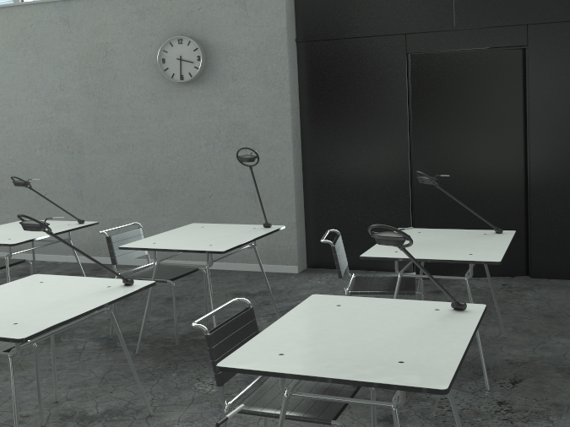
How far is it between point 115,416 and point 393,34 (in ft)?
12.5

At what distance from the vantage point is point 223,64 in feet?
21.0

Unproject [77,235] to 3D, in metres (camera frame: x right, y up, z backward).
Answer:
(-2.02, -0.21, -7.27)

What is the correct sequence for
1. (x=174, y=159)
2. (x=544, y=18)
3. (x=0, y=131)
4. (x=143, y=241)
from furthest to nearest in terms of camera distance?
(x=0, y=131) → (x=174, y=159) → (x=544, y=18) → (x=143, y=241)

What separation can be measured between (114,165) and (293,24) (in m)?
2.15

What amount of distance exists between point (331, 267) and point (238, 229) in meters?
1.93

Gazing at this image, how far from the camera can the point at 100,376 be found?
13.6 feet

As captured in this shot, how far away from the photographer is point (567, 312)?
502 cm

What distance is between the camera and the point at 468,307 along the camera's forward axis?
112 inches

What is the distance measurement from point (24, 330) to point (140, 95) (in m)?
4.29

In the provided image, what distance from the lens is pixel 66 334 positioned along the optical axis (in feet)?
16.3

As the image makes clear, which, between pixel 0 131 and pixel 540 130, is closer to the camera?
pixel 540 130

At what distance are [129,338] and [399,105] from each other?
9.45ft

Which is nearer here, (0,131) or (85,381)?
(85,381)

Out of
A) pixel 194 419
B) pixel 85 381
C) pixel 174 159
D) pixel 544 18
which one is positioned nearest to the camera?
pixel 194 419

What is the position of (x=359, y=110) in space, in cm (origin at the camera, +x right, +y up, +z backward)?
(62, 86, -626)

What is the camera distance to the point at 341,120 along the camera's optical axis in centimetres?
633

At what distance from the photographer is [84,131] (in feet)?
23.1

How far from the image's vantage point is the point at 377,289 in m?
4.15

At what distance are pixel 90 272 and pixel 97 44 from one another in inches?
82.8

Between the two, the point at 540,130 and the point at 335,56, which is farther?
the point at 335,56

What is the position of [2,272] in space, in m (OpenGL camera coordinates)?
(-2.64, -0.55, -7.01)

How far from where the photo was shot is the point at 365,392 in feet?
12.4
